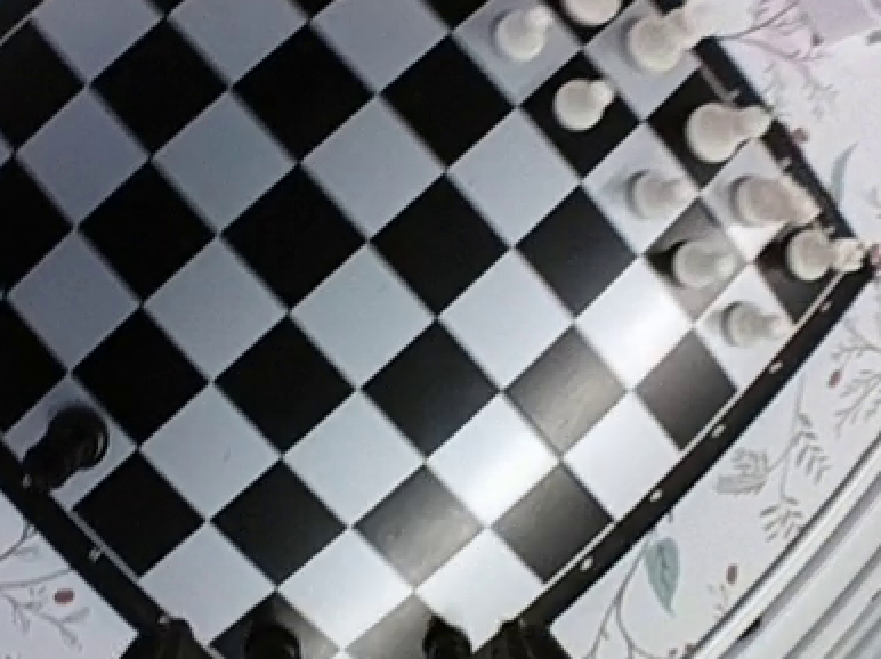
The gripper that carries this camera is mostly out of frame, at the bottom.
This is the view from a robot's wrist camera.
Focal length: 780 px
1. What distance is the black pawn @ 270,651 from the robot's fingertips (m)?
Around 0.161 m.
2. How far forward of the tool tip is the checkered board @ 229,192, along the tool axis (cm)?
Around 15.7 cm.
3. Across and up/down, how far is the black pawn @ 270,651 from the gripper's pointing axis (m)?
Left by 0.024 m; down by 0.128 m.
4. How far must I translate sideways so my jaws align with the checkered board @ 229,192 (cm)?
Left by 3.5 cm.
